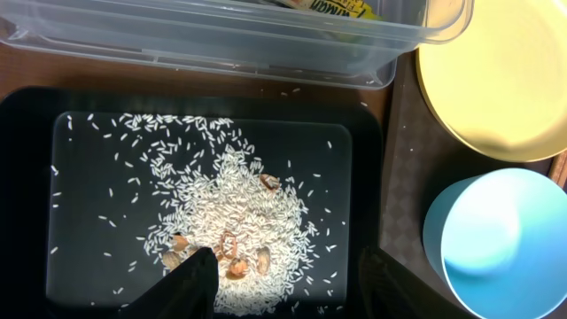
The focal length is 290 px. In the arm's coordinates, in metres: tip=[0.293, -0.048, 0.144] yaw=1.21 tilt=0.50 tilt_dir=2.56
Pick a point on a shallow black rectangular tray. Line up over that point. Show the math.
Shallow black rectangular tray: at (32, 107)
Spot straight below the gripper: (263, 205)
Offset right in the picture ≈ -0.168 m
Offset up in the picture ≈ 0.074 m
Picture right, in the arm's axes = (cos(yaw), sin(yaw)) = (cos(1.21), sin(1.21)) = (0.353, 0.936)
Picture up, in the arm's axes = (-sin(yaw), cos(yaw)) = (-0.936, 0.353)
Move = offset right · picture right + offset up · picture up = -0.168 · (0.353, 0.936) + 0.074 · (-0.936, 0.353) = (-0.129, -0.131) m
Goal = tip + move = (0.293, -0.048) + (-0.129, -0.131) = (0.164, -0.179) m
Distance to move = √((-0.129)² + (-0.131)²) = 0.184 m
Lined up before the move (within 0.02 m)? 0.184 ≥ 0.02, so no
